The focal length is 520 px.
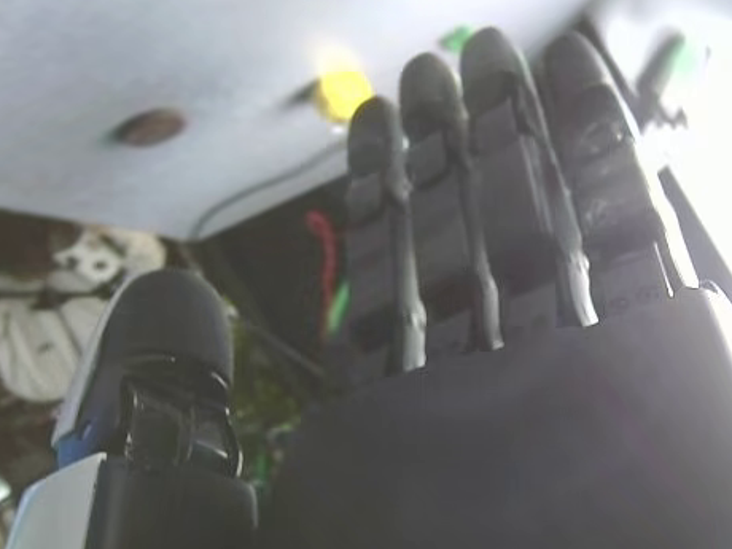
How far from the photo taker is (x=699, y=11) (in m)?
0.449

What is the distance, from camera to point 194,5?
11.00 inches

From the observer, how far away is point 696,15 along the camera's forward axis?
1.486ft

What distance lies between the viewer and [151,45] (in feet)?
0.976

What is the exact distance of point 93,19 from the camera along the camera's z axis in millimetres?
258

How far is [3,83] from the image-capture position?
27.6cm

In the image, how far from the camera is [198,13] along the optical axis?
0.287 metres
